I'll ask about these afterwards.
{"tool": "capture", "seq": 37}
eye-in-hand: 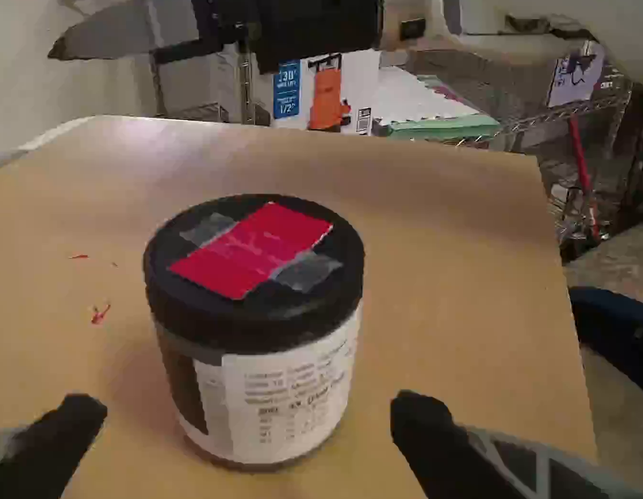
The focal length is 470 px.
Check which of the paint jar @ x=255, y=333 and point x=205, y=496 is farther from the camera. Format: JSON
{"result": "point x=205, y=496"}

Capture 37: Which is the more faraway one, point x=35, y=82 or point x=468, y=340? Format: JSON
{"result": "point x=35, y=82"}

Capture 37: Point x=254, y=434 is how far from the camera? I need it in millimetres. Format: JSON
{"result_mm": 148}

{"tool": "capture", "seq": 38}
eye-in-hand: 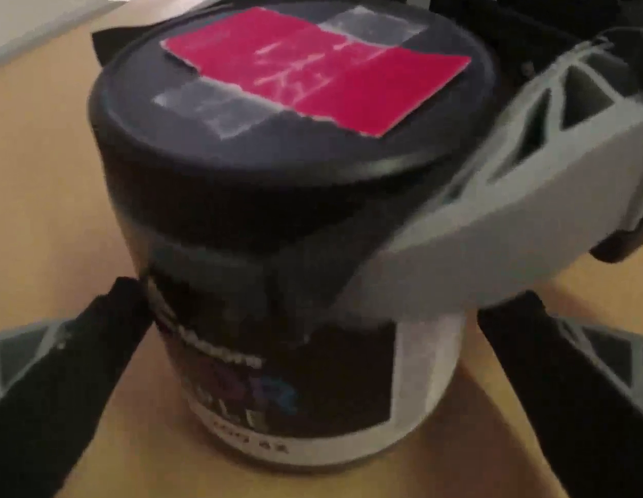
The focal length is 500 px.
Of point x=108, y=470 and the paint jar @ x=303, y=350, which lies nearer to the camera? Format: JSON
{"result": "paint jar @ x=303, y=350"}

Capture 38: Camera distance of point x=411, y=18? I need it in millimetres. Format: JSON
{"result_mm": 97}

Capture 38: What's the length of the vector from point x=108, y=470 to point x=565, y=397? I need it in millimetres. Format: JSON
{"result_mm": 98}

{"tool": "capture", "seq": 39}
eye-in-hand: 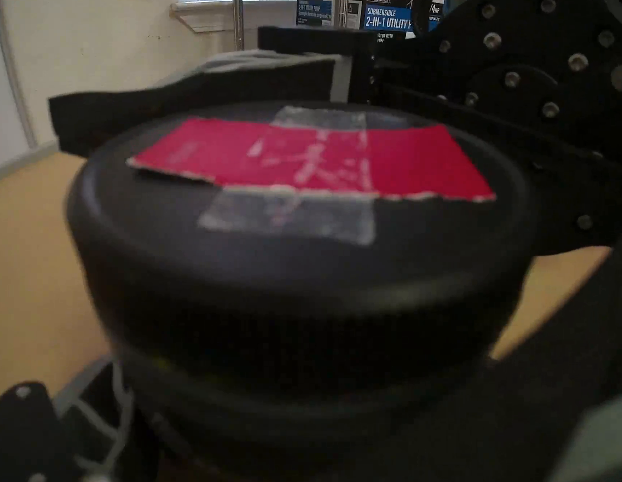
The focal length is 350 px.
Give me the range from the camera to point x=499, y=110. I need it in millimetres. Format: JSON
{"result_mm": 105}

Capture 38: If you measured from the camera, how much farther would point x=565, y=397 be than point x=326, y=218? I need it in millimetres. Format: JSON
{"result_mm": 20}

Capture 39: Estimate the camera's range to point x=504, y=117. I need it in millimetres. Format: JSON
{"result_mm": 104}

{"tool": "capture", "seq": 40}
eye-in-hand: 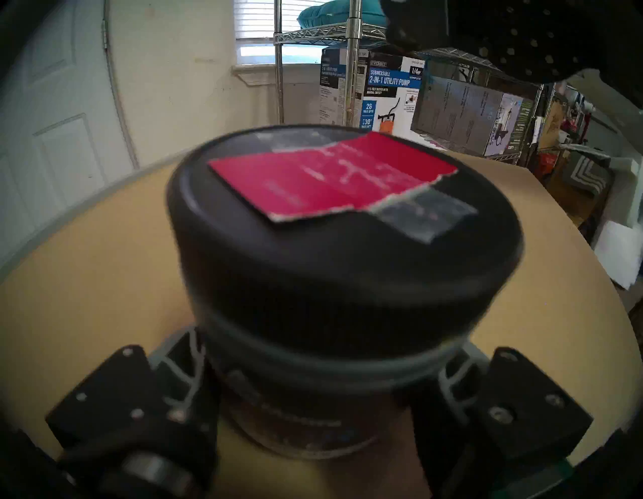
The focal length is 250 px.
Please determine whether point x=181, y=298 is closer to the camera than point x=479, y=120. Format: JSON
{"result": true}

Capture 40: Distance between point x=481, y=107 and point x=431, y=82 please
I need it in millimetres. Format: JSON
{"result_mm": 323}

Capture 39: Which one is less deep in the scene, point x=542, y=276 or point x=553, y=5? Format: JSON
{"result": "point x=553, y=5"}

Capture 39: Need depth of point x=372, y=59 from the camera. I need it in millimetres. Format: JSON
{"result_mm": 113}

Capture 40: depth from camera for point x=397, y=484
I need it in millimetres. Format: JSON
{"result_mm": 68}

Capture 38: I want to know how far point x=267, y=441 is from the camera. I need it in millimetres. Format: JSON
{"result_mm": 102}

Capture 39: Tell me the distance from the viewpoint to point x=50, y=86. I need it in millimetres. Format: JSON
{"result_mm": 732}

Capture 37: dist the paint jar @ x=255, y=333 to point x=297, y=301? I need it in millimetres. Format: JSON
{"result_mm": 15}

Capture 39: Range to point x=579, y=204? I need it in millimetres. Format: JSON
{"result_mm": 90}

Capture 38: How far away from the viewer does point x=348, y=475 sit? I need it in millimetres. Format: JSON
{"result_mm": 114}

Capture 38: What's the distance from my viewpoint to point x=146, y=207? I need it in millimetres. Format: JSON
{"result_mm": 70}

